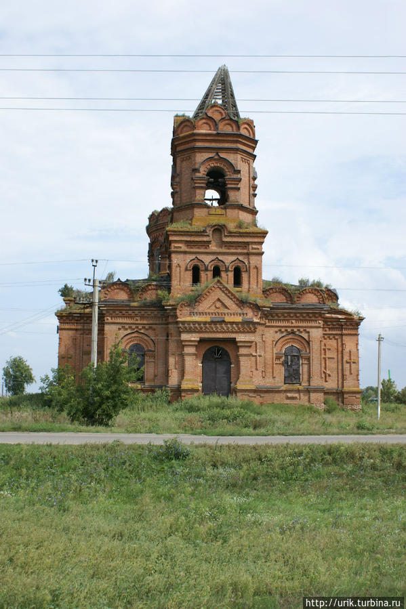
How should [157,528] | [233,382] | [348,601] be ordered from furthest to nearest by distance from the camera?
[233,382] > [157,528] > [348,601]

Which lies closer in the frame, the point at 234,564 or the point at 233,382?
the point at 234,564

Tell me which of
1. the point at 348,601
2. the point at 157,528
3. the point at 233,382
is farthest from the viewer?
the point at 233,382

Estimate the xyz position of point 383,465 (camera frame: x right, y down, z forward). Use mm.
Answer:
(4621, 4102, 15062)

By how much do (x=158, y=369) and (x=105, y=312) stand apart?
4.18 metres

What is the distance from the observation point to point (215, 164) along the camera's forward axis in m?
32.7

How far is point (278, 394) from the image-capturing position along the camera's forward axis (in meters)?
31.0

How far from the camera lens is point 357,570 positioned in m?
9.31

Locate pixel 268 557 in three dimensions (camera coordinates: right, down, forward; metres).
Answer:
(1.06, 4.14, 9.62)

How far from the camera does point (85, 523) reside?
1070cm

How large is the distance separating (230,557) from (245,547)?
44 centimetres

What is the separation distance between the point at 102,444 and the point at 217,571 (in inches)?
269

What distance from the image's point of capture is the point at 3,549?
9.29 metres

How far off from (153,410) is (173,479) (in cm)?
1404

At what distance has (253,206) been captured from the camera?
34.1m

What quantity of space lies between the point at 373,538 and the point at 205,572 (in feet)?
11.0

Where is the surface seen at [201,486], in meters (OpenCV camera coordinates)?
(-0.03, 4.09, 13.23)

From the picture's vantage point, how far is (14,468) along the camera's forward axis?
13.9 metres

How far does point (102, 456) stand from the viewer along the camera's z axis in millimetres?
14391

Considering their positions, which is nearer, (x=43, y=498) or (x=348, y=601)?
(x=348, y=601)

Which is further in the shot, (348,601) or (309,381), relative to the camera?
(309,381)

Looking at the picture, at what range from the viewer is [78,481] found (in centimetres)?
1317

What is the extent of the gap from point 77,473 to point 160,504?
8.08 feet
